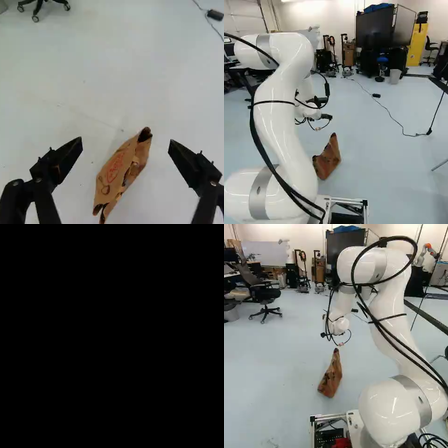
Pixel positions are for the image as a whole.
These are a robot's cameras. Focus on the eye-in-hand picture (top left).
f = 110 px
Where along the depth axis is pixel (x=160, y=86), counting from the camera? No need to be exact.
roughly 37 inches
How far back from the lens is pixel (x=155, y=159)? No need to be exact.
roughly 28 inches
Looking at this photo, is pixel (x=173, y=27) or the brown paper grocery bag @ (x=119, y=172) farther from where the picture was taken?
pixel (x=173, y=27)
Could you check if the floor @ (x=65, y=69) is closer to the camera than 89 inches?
yes
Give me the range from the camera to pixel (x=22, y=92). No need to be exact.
roughly 42 inches
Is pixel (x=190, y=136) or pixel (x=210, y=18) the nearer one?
pixel (x=190, y=136)
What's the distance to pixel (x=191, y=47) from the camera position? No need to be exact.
roughly 43 inches
